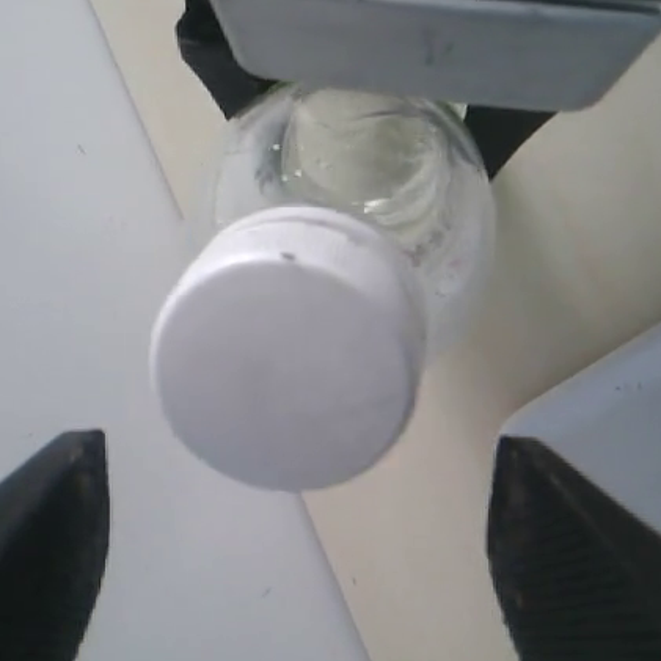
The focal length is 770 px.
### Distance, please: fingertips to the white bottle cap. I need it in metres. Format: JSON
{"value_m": 0.026}

